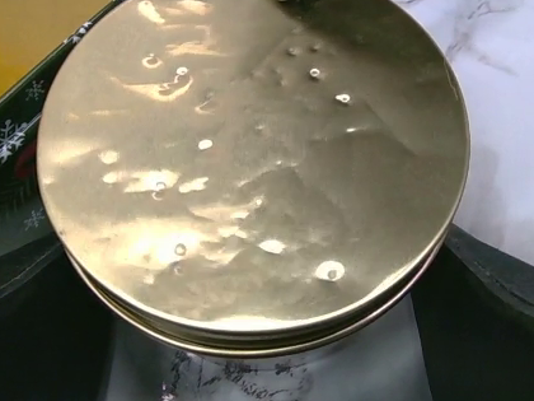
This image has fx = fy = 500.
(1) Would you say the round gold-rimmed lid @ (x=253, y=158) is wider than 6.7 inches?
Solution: no
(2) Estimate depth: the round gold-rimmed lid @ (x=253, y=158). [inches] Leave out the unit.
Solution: 3.5
